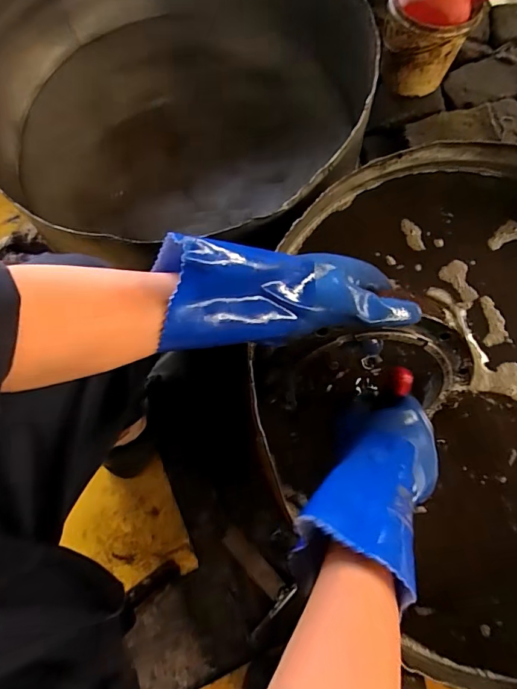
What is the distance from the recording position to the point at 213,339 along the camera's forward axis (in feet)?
1.237

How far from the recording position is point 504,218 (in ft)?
1.838

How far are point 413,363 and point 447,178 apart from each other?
265mm

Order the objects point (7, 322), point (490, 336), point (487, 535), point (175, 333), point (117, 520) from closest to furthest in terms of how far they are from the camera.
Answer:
point (7, 322), point (175, 333), point (487, 535), point (490, 336), point (117, 520)

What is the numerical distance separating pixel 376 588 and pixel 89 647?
0.192 metres

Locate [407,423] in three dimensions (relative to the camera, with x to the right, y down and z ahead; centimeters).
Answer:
(13.0, 6.7, 38.2)

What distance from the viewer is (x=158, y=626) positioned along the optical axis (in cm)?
76.0

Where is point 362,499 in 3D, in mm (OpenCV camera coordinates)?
(76, 112, 327)

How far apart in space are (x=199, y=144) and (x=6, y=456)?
1.982ft

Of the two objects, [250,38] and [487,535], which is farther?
[250,38]

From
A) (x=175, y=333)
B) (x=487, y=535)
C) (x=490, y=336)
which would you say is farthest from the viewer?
(x=490, y=336)

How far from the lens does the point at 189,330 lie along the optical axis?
14.33 inches

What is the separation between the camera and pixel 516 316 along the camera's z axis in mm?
532

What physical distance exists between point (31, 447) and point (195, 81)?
740 mm

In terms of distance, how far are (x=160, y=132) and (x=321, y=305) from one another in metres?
0.593

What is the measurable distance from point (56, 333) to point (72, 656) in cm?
20.6

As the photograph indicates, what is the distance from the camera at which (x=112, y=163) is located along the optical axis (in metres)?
0.768

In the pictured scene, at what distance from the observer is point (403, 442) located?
1.213 feet

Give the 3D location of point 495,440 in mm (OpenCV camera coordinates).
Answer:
(273, 110, 503)

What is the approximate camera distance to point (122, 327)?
1.125ft

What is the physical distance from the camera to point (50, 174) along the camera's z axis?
0.776 meters

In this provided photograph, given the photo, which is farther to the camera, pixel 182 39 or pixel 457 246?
pixel 182 39

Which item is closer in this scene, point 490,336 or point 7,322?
point 7,322
